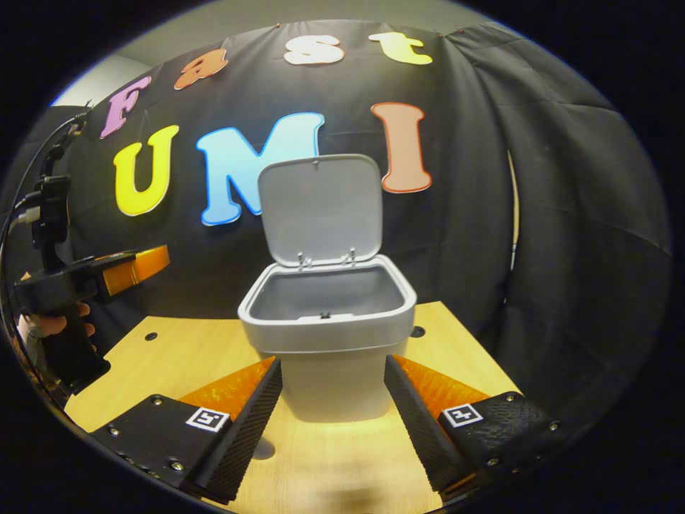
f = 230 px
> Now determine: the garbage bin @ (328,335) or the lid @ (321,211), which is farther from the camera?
the lid
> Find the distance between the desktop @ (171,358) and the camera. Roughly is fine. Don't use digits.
four hundred forty-nine millimetres
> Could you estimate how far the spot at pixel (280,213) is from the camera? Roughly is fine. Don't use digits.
three hundred fifty-two millimetres
